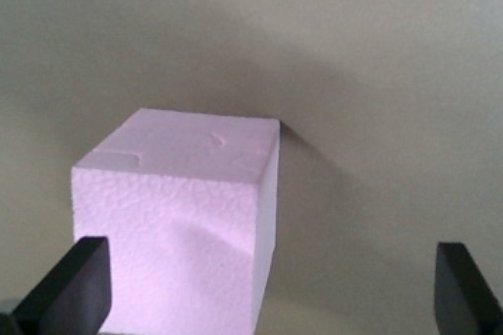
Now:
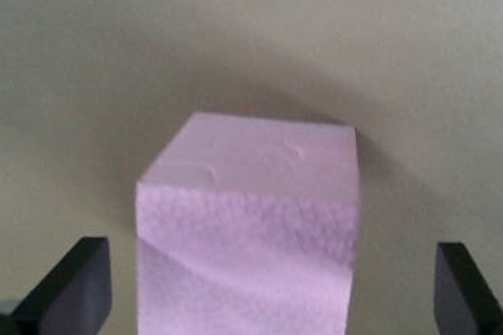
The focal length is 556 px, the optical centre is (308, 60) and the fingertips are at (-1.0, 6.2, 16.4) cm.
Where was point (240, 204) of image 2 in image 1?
[158, 184]
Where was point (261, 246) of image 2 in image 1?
[176, 219]
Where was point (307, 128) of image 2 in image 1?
[237, 121]
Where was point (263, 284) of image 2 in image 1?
[179, 251]
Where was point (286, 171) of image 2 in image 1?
[204, 156]
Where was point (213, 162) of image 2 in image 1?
[143, 150]
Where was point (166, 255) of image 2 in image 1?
[97, 228]
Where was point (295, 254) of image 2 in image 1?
[205, 226]
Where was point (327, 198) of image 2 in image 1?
[232, 178]
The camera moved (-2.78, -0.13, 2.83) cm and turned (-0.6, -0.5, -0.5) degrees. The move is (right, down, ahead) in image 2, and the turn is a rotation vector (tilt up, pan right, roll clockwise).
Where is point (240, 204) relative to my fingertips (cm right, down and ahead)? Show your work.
Match in image 1: (158, 184)
Lens distortion: small
Without the rotation = (158, 184) rotated by (0.6, 0.5, 0.5) degrees = (162, 176)
Disparity in x = 162 - 240 = -78 px
Pixels from centre = 162 - 308 = -146 px
Depth = (focal length * move right - pixels from centre * move ahead) / disparity = (556 * (-2.78) - (-146) * 2.83) / (-78) = (-1545.68 - (-413.18)) / (-78) = -1132.5 / (-78) = 14.5 cm
Right of the camera = (x - centre x) * depth / focal length = (240 - 308) * 14.5 / 556 = -1.8 cm
Down from the camera = (y - centre y) * depth / focal length = (204 - 60) * 14.5 / 556 = 3.8 cm
From the fingertips = (right, down, depth) - fingertips = (-1.8, 3.8, 14.5) - (-1.0, 6.2, 16.4) = (-0.8, -2.4, -1.9) cm
Between the fingers? no
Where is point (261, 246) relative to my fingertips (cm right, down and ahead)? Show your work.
Match in image 1: (176, 219)
Lens distortion: small
Without the rotation = (176, 219) rotated by (0.6, 0.5, 0.5) degrees = (180, 211)
Disparity in x = 180 - 261 = -81 px
Pixels from centre = 180 - 308 = -128 px
Depth = (focal length * move right - pixels from centre * move ahead) / disparity = (556 * (-2.78) - (-128) * 2.83) / (-81) = (-1545.68 - (-362.24)) / (-81) = -1183.44 / (-81) = 14.6 cm
Right of the camera = (x - centre x) * depth / focal length = (261 - 308) * 14.6 / 556 = -1.2 cm
Down from the camera = (y - centre y) * depth / focal length = (246 - 60) * 14.6 / 556 = 4.9 cm
From the fingertips = (right, down, depth) - fingertips = (-1.2, 4.9, 14.6) - (-1.0, 6.2, 16.4) = (-0.2, -1.3, -1.8) cm
Between the fingers? maybe
